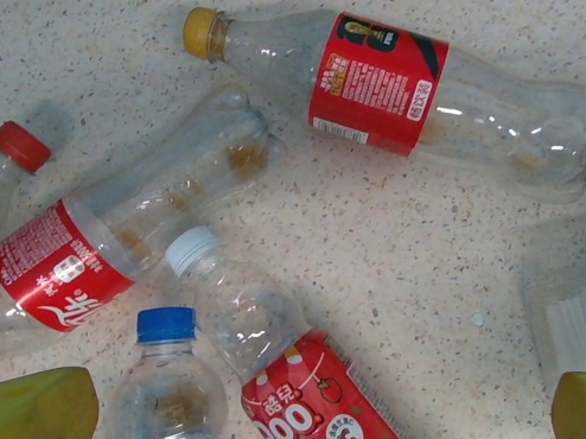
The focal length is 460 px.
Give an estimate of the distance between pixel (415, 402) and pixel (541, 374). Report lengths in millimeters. 79 mm.
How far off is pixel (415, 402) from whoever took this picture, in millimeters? 268 mm.
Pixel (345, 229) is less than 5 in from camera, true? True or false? False.
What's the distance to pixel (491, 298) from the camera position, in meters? 0.281 m.
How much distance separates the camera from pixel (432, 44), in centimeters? 25.0 cm.
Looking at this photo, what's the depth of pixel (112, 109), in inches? 12.7 in.
